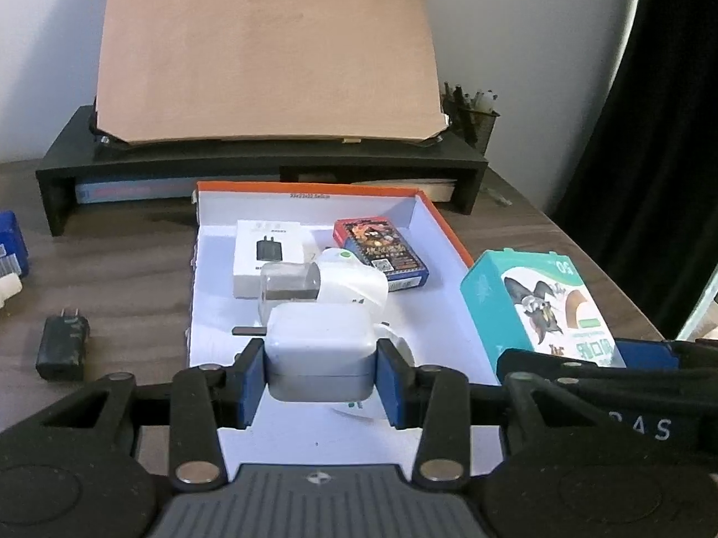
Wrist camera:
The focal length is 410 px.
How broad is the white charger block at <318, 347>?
37 mm
